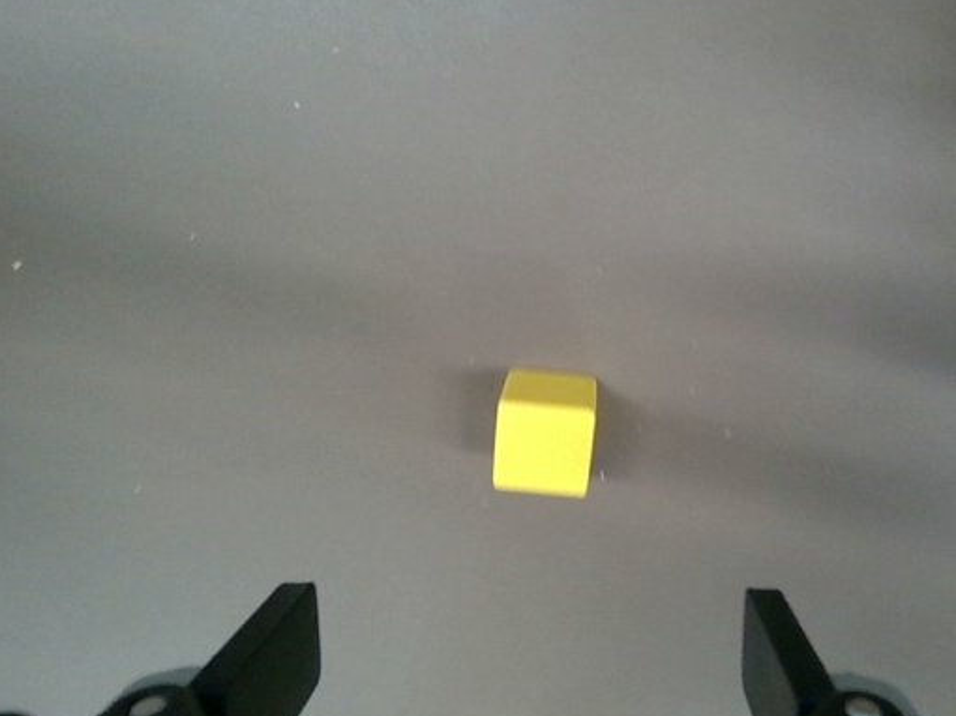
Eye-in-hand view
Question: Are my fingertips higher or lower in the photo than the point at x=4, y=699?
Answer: Higher.

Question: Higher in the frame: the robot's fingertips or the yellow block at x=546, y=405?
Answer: The yellow block at x=546, y=405.

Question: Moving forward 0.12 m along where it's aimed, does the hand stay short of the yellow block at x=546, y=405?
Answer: Yep.

